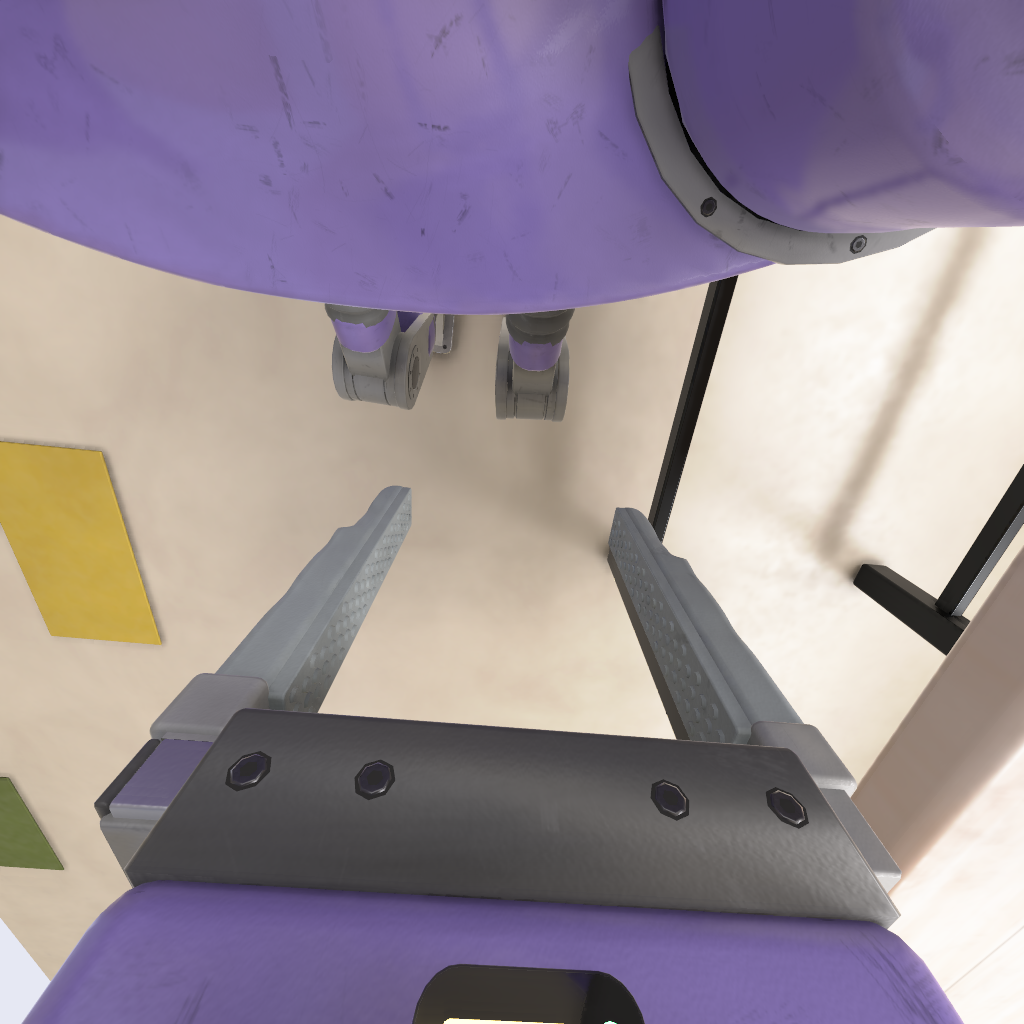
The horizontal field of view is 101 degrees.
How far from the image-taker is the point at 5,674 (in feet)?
4.298

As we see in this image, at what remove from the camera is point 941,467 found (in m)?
1.006

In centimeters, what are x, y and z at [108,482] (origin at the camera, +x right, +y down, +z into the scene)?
(-99.9, -7.3, 103.0)

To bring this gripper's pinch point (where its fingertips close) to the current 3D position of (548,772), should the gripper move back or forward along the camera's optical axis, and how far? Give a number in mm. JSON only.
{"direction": "back", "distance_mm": 114}

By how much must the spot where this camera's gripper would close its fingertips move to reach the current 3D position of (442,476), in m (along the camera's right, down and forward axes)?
(-0.172, -0.089, 0.859)

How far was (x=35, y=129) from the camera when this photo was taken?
0.148 metres

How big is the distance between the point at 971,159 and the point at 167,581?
5.014 feet

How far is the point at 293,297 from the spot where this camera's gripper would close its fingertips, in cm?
13.2

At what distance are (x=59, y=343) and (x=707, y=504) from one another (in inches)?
60.22

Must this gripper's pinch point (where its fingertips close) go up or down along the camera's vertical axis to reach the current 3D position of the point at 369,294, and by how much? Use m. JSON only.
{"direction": "up", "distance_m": 0.093}

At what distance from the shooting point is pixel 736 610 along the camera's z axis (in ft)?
3.886

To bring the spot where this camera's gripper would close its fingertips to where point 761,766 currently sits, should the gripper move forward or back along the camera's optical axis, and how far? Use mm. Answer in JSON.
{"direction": "back", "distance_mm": 110}

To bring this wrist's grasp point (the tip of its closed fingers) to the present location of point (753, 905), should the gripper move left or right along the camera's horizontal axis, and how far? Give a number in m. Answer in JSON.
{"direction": "right", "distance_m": 0.025}

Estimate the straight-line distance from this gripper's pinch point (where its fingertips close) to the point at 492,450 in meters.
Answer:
0.845

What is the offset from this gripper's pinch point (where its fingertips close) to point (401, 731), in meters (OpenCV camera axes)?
(-0.015, 0.029, -0.111)

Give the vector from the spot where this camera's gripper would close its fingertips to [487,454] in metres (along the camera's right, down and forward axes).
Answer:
(-0.059, -0.140, 0.835)

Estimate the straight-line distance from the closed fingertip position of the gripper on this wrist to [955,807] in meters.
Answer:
0.319

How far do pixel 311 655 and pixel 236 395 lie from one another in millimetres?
1090

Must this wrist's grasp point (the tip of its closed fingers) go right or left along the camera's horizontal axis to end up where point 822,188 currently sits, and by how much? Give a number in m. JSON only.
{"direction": "right", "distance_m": 0.081}

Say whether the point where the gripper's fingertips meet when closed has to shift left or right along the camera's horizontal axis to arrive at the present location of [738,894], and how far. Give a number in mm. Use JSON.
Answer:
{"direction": "right", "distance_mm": 24}
